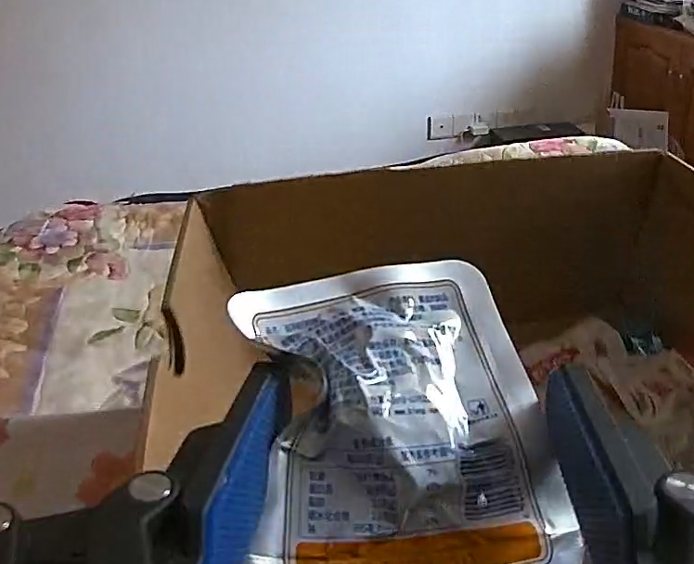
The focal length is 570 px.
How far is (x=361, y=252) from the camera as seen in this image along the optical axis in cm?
33.5

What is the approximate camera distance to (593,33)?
1.829 meters

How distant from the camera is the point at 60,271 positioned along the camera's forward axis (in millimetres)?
907

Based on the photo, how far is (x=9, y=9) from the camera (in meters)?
1.456

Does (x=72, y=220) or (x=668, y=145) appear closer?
(x=72, y=220)

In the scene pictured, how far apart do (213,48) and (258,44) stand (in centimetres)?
14.5

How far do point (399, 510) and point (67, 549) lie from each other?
6.0 cm

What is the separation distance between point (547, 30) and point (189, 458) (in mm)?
2073

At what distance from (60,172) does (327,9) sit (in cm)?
106.7

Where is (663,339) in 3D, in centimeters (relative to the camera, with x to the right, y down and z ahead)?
(21.2, 4.3, 34.3)

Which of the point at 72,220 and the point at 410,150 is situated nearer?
the point at 72,220

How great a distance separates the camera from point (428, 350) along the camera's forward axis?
12.5 cm

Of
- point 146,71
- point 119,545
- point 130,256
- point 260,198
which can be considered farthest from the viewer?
point 146,71

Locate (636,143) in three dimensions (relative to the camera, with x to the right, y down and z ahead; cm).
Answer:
(99.8, -47.3, 175.8)

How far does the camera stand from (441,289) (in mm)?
139

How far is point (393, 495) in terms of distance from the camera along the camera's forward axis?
0.341ft

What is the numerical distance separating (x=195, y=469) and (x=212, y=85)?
182.3 centimetres

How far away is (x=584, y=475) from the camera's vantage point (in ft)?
0.288

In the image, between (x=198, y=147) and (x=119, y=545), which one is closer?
(x=119, y=545)

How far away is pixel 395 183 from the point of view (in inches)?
12.41

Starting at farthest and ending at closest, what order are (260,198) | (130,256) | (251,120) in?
(251,120), (130,256), (260,198)

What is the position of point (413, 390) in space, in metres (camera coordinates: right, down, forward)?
(0.013, 0.023, 0.117)

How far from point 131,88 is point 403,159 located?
98.0 cm
